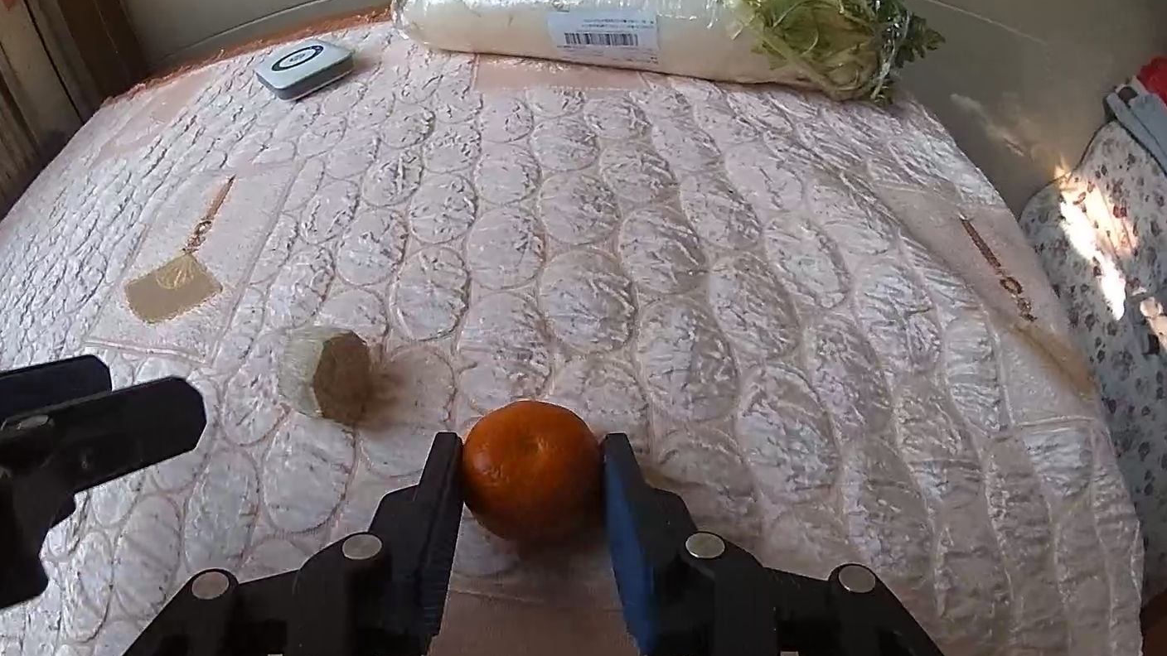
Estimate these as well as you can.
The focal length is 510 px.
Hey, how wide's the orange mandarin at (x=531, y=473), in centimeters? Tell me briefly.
The orange mandarin at (x=531, y=473) has a width of 3.0 cm.
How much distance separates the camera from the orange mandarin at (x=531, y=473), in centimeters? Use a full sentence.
Along the camera's viewing axis, the orange mandarin at (x=531, y=473) is 10.3 cm out.
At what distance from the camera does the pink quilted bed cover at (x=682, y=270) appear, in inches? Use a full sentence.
The distance from the camera to the pink quilted bed cover at (x=682, y=270) is 6.6 in.
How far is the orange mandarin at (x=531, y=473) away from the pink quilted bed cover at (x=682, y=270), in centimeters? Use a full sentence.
The actual distance between the orange mandarin at (x=531, y=473) and the pink quilted bed cover at (x=682, y=270) is close to 9.8 cm.
